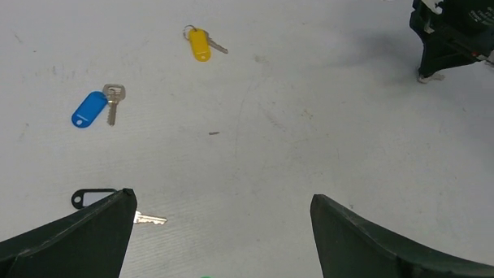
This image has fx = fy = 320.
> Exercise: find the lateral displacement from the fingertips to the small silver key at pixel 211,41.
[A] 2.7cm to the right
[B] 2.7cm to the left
[B] 2.7cm to the left
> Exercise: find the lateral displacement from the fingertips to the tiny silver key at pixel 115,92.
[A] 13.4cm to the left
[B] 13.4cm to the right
[A] 13.4cm to the left
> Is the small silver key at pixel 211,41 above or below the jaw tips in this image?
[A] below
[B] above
[B] above
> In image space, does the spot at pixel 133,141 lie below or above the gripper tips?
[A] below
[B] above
[B] above
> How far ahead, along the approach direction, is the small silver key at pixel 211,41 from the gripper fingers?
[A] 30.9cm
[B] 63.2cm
[A] 30.9cm
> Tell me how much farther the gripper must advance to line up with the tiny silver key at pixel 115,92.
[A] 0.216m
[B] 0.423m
[A] 0.216m
